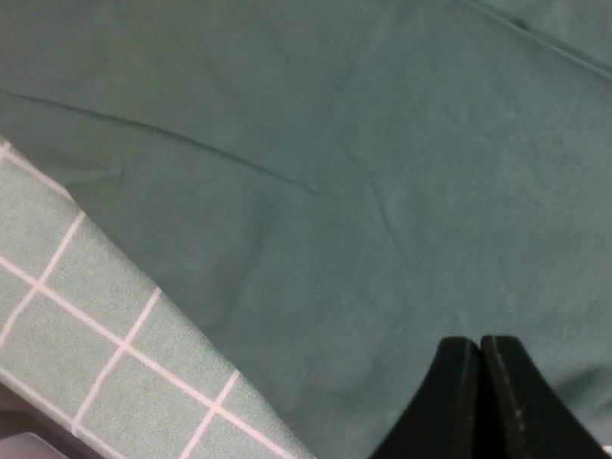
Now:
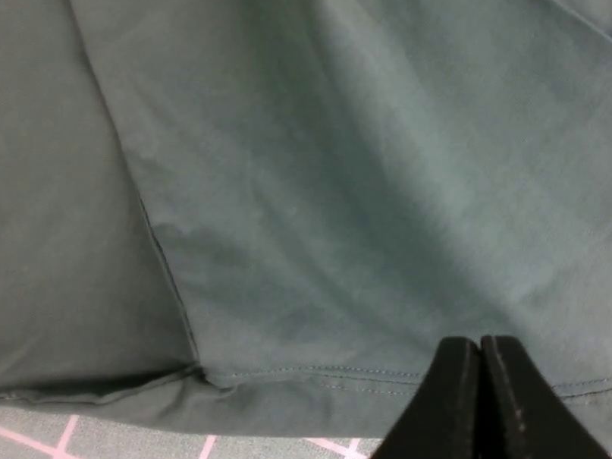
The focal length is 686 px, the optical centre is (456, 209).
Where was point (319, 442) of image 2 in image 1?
hidden
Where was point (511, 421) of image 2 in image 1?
on the gripper
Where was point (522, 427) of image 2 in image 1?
on the gripper
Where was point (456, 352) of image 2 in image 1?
on the gripper
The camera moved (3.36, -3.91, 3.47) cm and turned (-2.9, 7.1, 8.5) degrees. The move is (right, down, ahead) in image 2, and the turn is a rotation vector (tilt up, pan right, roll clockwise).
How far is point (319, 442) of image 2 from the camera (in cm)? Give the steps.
Same point in image 1: hidden, so can't triangulate
Depth by eye ≈ 24.5 cm
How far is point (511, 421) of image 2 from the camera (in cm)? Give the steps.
Same point in image 1: it moves with the camera, so can't triangulate
Depth by eye ≈ 8.6 cm
